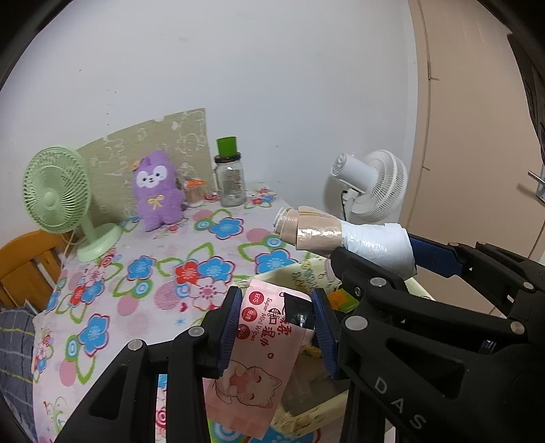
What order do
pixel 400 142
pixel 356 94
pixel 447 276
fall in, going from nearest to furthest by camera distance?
pixel 447 276
pixel 356 94
pixel 400 142

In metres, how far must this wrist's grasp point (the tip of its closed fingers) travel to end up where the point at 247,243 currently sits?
0.304

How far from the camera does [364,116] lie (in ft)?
2.400

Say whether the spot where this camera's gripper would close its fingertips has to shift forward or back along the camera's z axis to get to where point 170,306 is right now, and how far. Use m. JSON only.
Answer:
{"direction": "forward", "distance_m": 0.170}

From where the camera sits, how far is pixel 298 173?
2.509 ft

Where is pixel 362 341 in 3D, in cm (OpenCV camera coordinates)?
(2.4, 2.8, 4.9)

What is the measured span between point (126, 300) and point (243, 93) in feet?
2.057

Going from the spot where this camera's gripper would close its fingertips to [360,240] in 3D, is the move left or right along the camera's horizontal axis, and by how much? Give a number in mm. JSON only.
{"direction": "right", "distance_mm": 50}

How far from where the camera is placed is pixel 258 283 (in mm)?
117

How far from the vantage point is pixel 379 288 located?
7.3 cm

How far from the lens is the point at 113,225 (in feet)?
1.631

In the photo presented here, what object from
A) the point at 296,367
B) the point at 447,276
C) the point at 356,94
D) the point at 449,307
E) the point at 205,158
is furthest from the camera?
the point at 356,94

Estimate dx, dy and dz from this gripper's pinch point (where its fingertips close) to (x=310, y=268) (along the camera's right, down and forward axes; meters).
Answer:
(0.041, 0.000, 0.106)

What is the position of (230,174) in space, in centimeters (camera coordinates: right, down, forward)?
(-11.5, -16.2, 51.4)

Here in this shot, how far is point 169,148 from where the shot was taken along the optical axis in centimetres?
52.8

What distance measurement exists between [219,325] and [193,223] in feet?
1.562

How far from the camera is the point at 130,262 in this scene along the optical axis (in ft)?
1.289

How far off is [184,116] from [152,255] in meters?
0.403

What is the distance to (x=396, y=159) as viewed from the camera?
60.9 cm

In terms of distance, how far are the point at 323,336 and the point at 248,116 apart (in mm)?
661

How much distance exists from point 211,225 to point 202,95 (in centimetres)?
39.0

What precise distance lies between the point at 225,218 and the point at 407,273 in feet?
1.504

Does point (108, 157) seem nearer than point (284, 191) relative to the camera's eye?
Yes

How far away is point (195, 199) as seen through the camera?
22.46 inches

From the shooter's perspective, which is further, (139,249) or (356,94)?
(356,94)

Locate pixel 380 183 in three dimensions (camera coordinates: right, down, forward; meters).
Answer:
(0.365, -0.188, 0.644)

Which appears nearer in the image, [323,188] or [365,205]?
[365,205]
